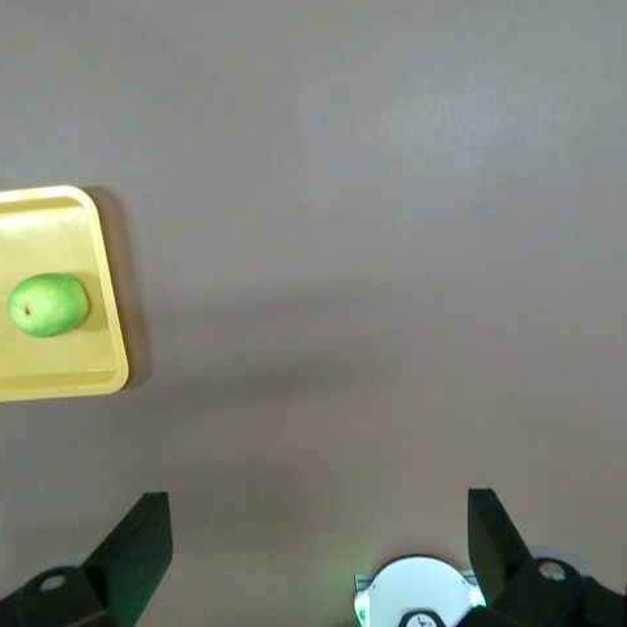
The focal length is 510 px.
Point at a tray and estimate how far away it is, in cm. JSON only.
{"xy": [0, 238], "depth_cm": 63.7}
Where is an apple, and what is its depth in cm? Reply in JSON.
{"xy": [50, 303], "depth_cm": 58.4}
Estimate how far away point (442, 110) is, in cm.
57.2
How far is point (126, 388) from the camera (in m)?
0.679
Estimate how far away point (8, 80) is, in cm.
59.4
